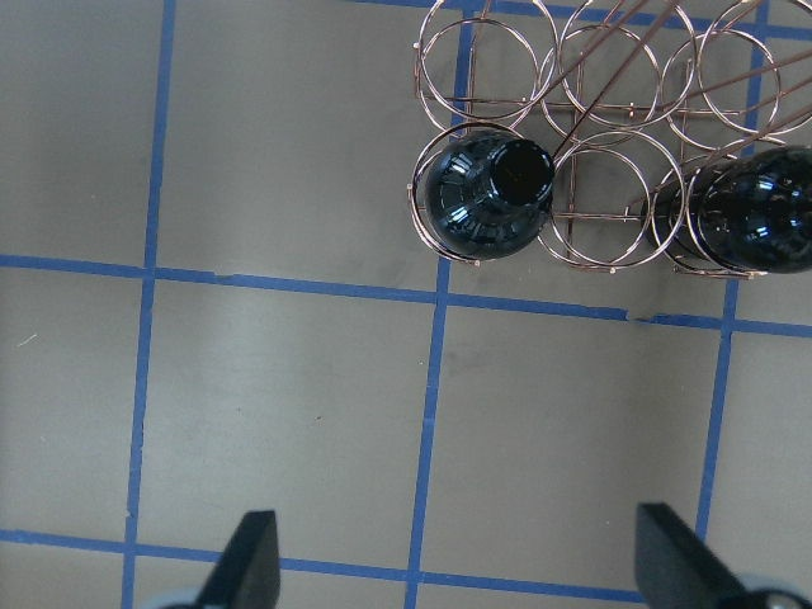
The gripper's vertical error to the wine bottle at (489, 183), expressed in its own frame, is 10.0 centimeters up.
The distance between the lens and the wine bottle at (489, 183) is 23.1 centimeters.
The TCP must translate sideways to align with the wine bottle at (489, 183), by 1.9 centimeters right.
